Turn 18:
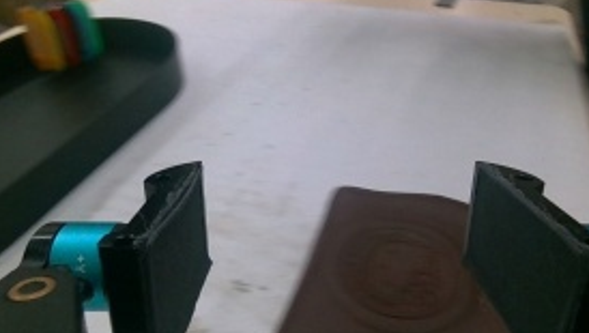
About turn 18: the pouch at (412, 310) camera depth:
0.166 metres
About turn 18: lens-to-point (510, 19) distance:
0.470 metres
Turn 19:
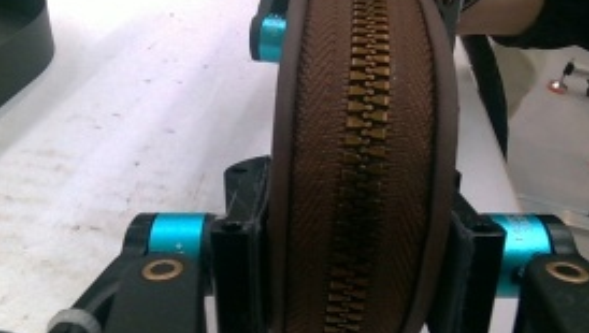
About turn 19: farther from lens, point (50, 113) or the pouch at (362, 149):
Point (50, 113)
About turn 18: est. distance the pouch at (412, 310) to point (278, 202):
0.108 metres
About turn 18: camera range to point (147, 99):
0.320 metres
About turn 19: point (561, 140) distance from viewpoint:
1.638 metres
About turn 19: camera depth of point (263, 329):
0.083 metres
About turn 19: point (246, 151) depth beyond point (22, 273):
0.079 metres
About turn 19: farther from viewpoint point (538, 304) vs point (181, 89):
Point (181, 89)
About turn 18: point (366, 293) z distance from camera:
0.172 metres
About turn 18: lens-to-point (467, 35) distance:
0.435 metres
